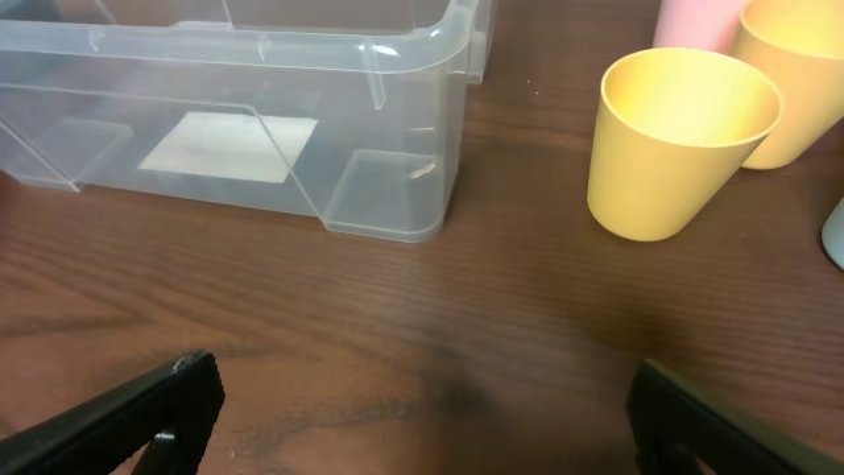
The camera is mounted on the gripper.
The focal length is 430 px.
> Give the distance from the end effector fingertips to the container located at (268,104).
145 mm
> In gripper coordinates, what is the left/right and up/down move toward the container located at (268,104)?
66 mm left, 46 mm up
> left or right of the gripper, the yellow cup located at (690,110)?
Right
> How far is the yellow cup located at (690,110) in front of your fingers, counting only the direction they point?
162 mm
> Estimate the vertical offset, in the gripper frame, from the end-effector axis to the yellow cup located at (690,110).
38 mm up
